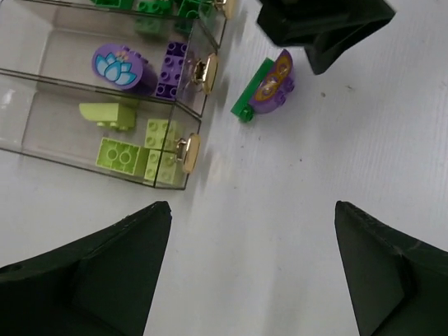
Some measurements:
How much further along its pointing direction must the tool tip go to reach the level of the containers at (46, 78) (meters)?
Ignoring sideways offset, the containers at (46, 78) is ahead of the fingertips along the tool axis by 0.195 meters.
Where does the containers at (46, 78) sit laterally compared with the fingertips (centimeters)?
The lateral shift required before the jaws line up with the containers at (46, 78) is 21.1 centimeters left.
